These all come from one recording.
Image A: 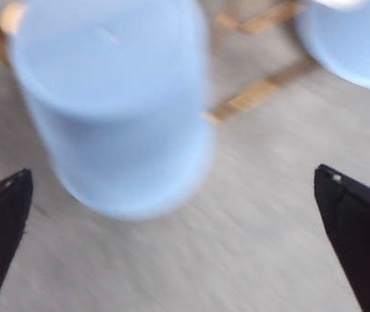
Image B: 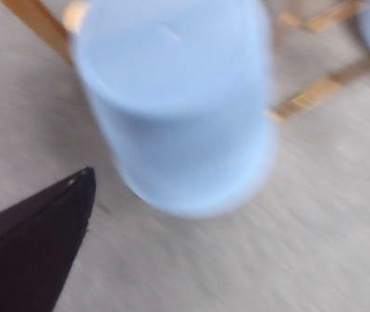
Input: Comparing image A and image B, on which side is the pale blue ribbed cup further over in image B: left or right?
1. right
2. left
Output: 1
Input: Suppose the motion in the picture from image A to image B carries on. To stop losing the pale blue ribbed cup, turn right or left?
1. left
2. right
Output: 2
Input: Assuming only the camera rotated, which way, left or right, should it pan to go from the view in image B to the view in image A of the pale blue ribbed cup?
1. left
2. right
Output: 2
